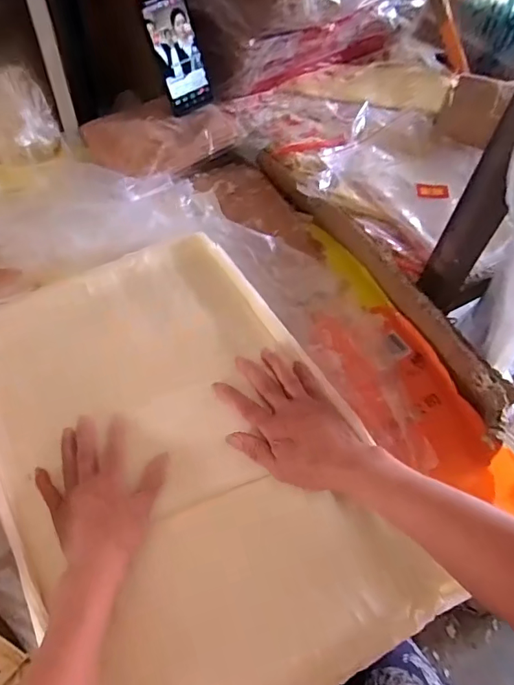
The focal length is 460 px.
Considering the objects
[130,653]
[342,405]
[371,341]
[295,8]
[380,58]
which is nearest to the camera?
[130,653]

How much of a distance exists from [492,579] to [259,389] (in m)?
0.253

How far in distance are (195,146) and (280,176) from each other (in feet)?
0.471

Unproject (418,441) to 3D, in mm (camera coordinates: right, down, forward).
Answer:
(183, 119, 535)

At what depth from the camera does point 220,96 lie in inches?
33.43

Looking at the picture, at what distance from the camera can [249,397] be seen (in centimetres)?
47.5

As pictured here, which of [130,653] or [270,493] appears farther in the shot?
[270,493]

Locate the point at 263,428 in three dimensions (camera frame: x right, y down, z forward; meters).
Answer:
(0.006, 0.087, 0.442)

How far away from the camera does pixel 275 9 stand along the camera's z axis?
74.1 centimetres

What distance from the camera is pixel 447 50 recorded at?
95.2cm

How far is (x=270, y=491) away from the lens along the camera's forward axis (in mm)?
435

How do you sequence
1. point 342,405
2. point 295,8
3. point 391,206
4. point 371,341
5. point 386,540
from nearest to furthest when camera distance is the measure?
point 386,540, point 342,405, point 371,341, point 391,206, point 295,8

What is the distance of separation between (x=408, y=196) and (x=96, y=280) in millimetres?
446

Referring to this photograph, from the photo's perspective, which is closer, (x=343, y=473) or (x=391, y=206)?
(x=343, y=473)

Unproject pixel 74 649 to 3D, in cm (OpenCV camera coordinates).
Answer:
(-13.1, 22.3, 28.9)

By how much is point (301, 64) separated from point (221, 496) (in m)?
0.803

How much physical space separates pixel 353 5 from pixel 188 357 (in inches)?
25.95

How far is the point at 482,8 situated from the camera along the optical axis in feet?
3.390

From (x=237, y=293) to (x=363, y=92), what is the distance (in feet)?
1.812

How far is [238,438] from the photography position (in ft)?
1.453

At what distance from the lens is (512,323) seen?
1.506 ft

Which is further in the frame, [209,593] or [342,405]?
[342,405]

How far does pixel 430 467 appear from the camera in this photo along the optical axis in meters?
0.528
